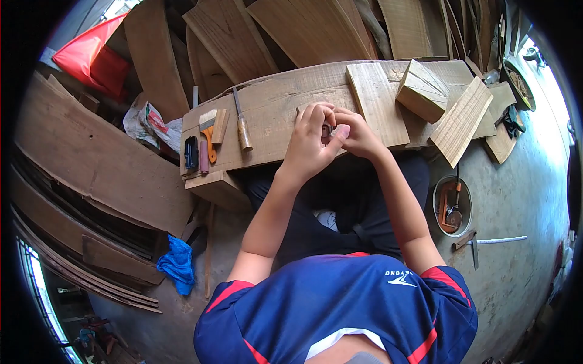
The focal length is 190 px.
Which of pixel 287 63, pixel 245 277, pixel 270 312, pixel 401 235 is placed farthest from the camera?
pixel 287 63

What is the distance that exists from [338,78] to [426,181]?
423 mm

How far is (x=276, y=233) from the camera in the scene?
367 millimetres

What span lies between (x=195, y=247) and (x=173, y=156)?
1.575 feet

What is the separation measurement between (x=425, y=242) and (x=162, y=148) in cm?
107.3

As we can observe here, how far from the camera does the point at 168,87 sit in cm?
61.4

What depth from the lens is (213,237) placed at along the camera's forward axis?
877 mm

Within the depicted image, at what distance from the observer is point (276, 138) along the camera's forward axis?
53.7 centimetres

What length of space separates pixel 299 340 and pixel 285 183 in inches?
9.29

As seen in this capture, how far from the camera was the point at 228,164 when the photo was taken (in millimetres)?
552

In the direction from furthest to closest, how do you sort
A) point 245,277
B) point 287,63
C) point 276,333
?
point 287,63 → point 245,277 → point 276,333

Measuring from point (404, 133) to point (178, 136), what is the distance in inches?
35.95

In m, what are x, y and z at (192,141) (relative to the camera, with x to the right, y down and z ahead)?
(-0.354, -0.161, 0.559)

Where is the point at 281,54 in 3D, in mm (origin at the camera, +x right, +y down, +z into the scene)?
(-65, -632, 720)

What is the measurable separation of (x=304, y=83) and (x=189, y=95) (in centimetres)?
56.0

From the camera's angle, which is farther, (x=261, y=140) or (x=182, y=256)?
(x=182, y=256)

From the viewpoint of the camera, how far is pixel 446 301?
0.149 meters

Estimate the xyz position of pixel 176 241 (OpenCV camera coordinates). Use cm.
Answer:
(-62.3, 28.2, 80.6)

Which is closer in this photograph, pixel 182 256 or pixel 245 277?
pixel 245 277

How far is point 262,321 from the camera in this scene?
0.190 meters

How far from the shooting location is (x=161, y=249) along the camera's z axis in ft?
3.390

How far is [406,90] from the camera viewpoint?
0.375m

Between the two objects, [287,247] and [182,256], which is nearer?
[287,247]
